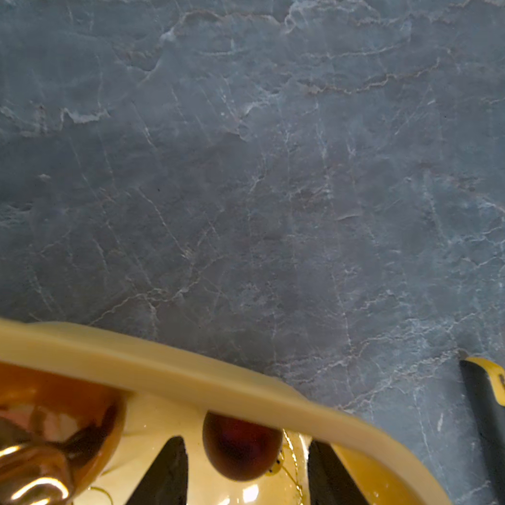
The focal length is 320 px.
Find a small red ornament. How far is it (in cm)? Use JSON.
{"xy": [241, 447], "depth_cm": 10.2}
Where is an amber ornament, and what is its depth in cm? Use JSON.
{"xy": [21, 438], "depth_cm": 7.6}
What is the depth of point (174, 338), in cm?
12.2
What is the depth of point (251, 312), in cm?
12.7
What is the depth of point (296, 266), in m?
0.13
